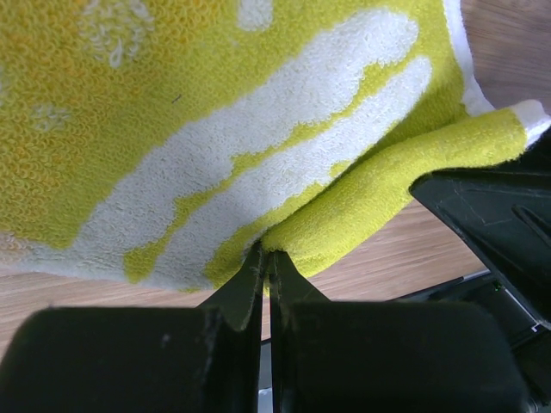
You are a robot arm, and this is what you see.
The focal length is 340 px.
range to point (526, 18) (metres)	0.124
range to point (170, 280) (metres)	0.120
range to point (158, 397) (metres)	0.029
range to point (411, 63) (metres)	0.099
